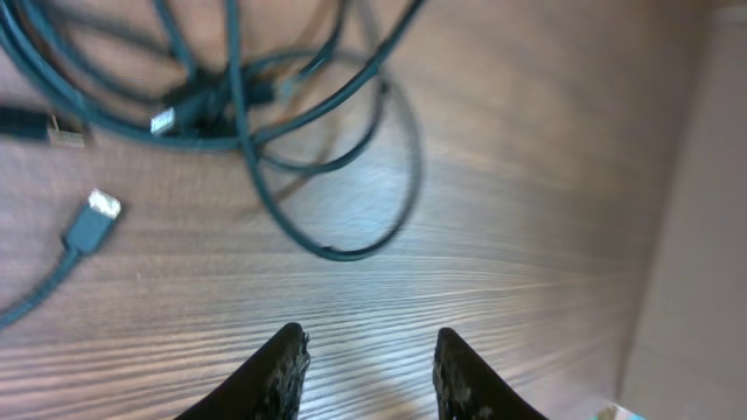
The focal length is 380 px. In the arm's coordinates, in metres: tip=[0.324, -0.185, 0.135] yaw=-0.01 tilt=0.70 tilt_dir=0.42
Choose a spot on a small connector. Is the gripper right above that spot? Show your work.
Small connector: pixel (89, 229)
Spot straight below the gripper: (211, 231)
Error right in the picture: about -0.054 m
Error up in the picture: about 0.008 m
Picture right, in the arm's axes = (cos(yaw), sin(yaw)) = (cos(-0.01), sin(-0.01)) = (1.000, -0.010)
Picture up, in the arm's axes = (-sin(yaw), cos(yaw)) = (0.010, 1.000)
Move = error right * picture right + error up * picture up = -0.054 * (1.000, -0.010) + 0.008 * (0.010, 1.000) = (-0.054, 0.009) m
New position = tip + move = (0.324, -0.185) + (-0.054, 0.009) = (0.270, -0.176) m
Length of the move = sqrt((-0.054)^2 + 0.009^2) = 0.055 m
Lined up (within 0.02 m)? 0.055 >= 0.02, so no
